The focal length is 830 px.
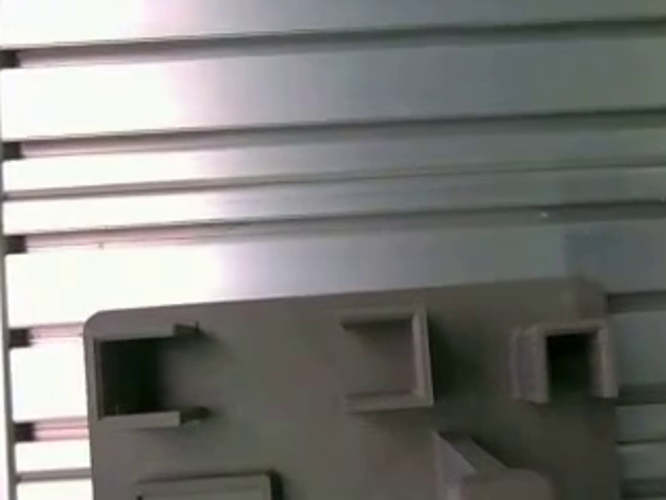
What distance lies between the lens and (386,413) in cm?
33.6

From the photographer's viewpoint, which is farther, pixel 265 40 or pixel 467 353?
pixel 265 40

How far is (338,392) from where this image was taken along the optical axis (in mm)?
338

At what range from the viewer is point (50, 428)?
1.154 ft

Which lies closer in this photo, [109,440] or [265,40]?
[109,440]

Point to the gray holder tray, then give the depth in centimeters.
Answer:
(334, 448), 33.5 centimeters

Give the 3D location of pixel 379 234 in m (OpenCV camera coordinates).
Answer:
(0.020, -0.006, 0.352)

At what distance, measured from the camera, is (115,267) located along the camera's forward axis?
356mm

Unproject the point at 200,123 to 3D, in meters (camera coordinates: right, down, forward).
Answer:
(-0.055, -0.053, 0.362)

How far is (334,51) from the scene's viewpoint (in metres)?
0.364

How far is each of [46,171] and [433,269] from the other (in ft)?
0.558

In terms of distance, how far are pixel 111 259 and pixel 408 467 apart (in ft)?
0.501

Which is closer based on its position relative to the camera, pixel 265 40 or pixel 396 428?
pixel 396 428

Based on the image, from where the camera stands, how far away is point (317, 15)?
366 millimetres

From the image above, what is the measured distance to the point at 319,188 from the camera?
0.356 metres

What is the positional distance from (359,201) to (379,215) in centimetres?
1.1

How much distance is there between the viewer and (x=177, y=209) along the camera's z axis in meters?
0.358

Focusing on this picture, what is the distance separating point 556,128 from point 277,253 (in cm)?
13.1
